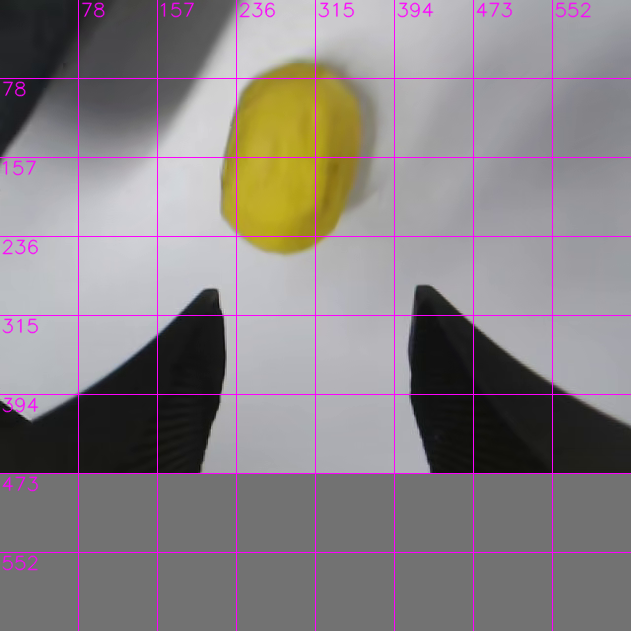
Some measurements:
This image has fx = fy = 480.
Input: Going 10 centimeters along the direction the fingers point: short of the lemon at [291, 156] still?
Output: No.
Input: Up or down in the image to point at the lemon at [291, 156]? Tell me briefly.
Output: The answer is up.
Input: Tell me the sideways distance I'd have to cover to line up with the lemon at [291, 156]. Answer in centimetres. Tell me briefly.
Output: Roughly 0.6 centimeters to the left.
